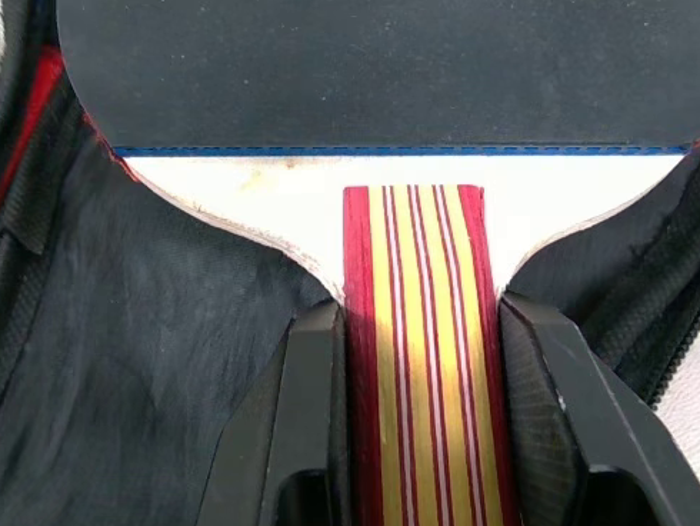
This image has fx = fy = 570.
Question: For my depth test, please say which of the point at column 375, row 2 and the point at column 359, row 458 is the farther object.
Answer: The point at column 375, row 2

Question: how far away is the table tennis paddle at column 399, row 47 from the camera in this shot
(in centimetres) Roughly is fine.
Answer: 12 centimeters

Question: the point at column 353, row 463 vs the point at column 695, row 15, which is further away
Answer: The point at column 695, row 15

Question: Check: the point at column 372, row 82 nearer than 6.6 centimeters to camera? Write 1 for yes and 0 for no.
Answer: 0

Question: Which is at a greater distance from the camera, the point at column 662, row 26 or the point at column 467, row 268?
Answer: The point at column 662, row 26

Question: Distance, the table tennis paddle at column 399, row 47 to the point at column 662, row 26, in centimetres? Roughly is fine.
Answer: 6 centimeters

